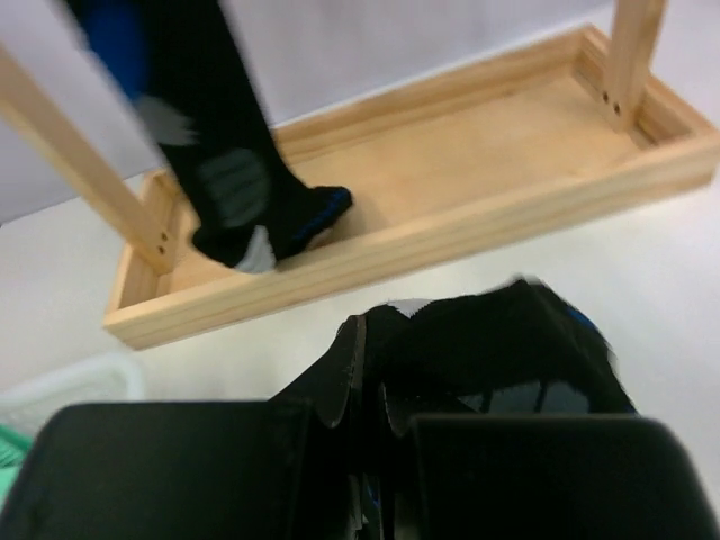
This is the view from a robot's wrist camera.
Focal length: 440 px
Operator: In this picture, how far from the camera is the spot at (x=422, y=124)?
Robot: Its depth is about 54.3 cm.
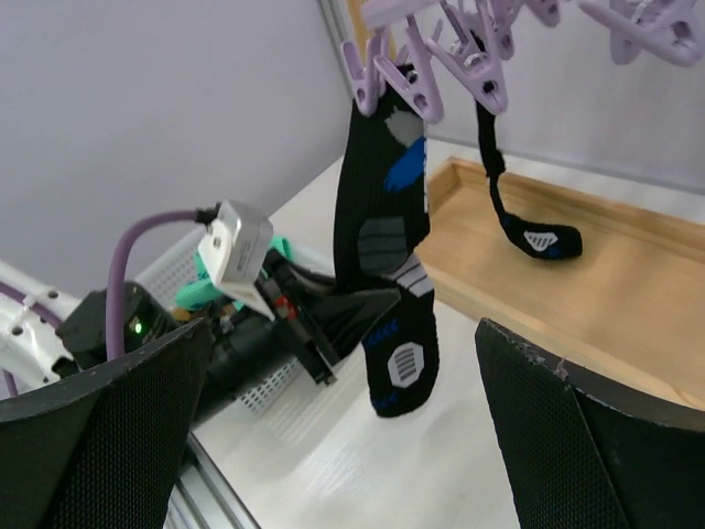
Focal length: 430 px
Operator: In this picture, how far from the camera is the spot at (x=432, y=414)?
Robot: Its depth is about 50.5 cm.
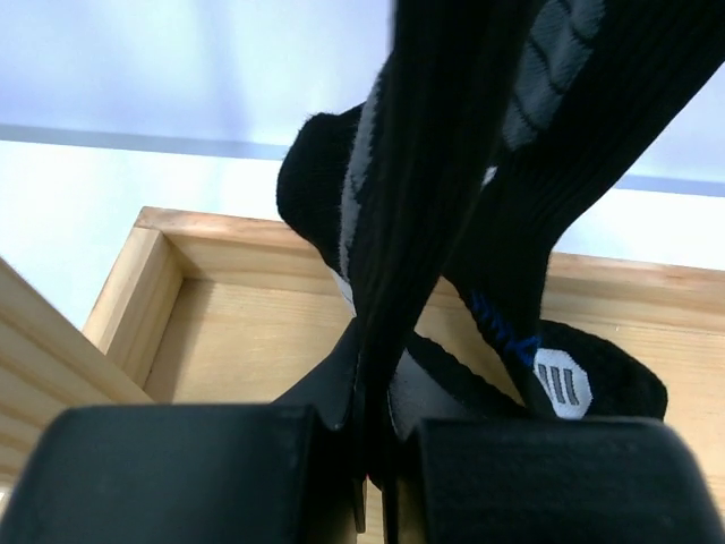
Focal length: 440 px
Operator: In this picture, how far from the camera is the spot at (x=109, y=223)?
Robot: Its depth is about 29.2 cm.
